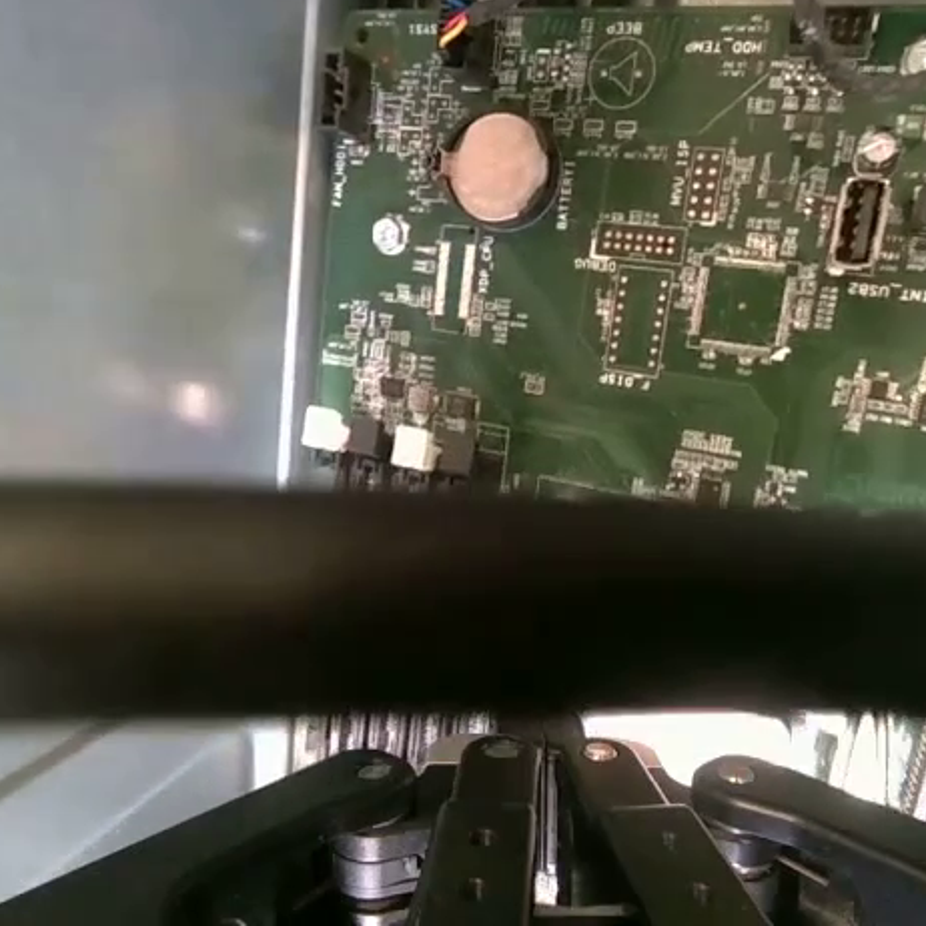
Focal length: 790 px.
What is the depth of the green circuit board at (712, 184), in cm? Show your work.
True size ≈ 8.9 cm
Endpoints: (712, 9), (712, 504)
Size in pixels = 504 - 9 = 495 px
Depth = focal length × true size / size in pixels = 790 × 8.9 / 495 = 14.2 cm
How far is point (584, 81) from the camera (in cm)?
14.7
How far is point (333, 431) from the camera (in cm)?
16.0
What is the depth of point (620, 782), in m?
0.115
